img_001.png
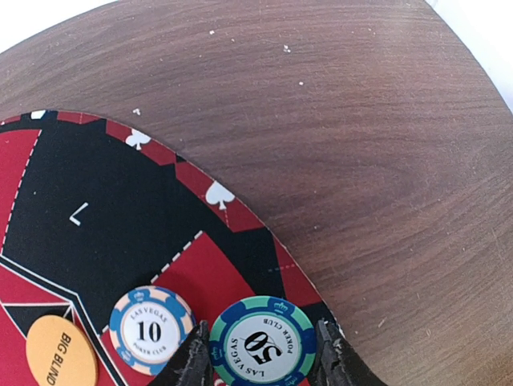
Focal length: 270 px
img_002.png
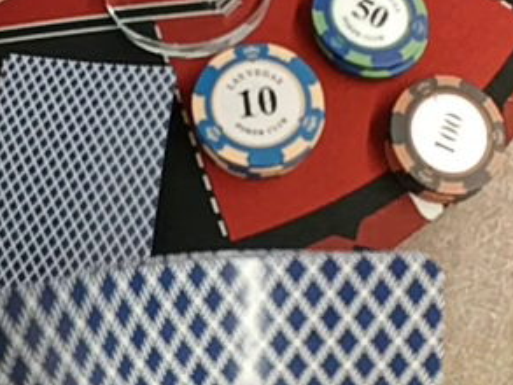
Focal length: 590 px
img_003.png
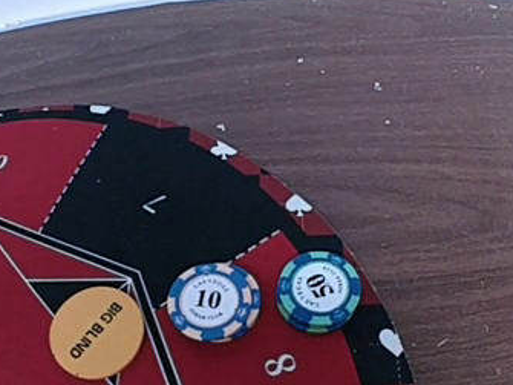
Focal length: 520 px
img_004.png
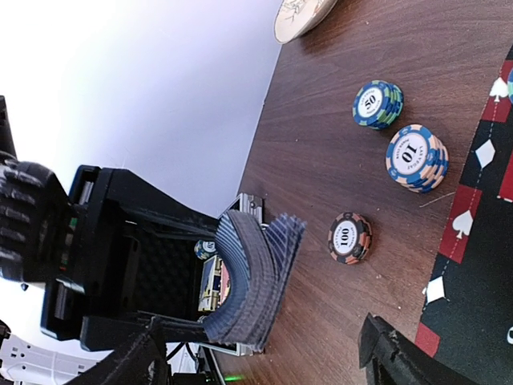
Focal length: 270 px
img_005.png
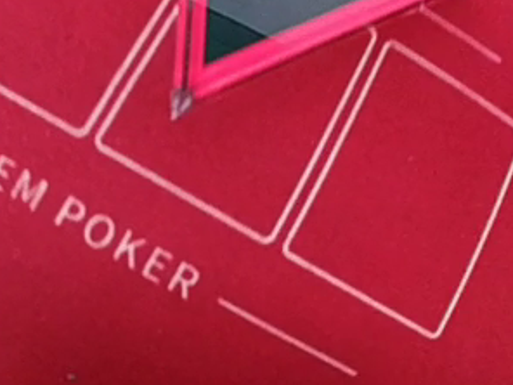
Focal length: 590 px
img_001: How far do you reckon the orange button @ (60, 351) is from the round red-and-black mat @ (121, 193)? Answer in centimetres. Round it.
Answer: 9 centimeters
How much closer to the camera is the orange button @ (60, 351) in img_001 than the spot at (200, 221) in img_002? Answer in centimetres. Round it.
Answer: 8 centimeters
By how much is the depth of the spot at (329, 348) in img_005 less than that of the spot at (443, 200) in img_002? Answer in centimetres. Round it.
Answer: 8 centimeters
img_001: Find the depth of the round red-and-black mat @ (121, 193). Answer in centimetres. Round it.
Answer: 13 centimeters
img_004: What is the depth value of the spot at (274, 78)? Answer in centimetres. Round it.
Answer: 44 centimeters
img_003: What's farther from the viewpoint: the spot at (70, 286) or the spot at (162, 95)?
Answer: the spot at (162, 95)
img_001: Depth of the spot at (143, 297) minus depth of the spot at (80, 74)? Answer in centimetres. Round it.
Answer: -6 centimeters
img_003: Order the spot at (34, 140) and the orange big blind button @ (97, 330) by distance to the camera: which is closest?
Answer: the orange big blind button @ (97, 330)
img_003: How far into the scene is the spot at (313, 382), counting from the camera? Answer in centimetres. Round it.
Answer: 22 centimeters
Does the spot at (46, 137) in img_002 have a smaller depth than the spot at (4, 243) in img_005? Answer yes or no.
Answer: no
